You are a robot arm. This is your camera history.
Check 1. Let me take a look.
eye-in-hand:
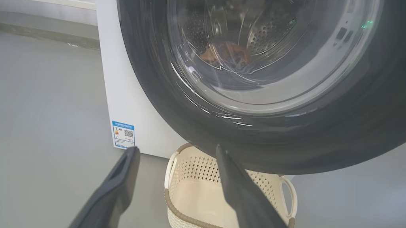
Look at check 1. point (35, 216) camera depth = 396 millimetres.
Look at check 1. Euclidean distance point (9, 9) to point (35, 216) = 1397 millimetres.
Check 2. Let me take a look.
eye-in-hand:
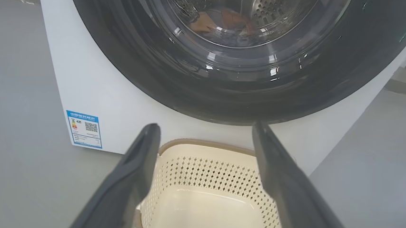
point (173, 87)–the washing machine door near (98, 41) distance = 132 millimetres.
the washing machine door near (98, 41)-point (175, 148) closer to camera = The washing machine door near (98, 41).
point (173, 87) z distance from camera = 379 millimetres.
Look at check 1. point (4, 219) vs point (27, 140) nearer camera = Point (4, 219).
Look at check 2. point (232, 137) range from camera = 491 millimetres.
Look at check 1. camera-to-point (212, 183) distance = 577 millimetres.
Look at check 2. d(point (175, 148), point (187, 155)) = 32 millimetres.
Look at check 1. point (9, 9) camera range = 1058 millimetres.
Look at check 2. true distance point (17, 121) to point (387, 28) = 780 millimetres.
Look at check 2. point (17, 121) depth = 589 millimetres.
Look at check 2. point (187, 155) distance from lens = 496 millimetres.
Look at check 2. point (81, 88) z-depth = 436 millimetres.
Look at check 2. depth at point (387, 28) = 282 millimetres.
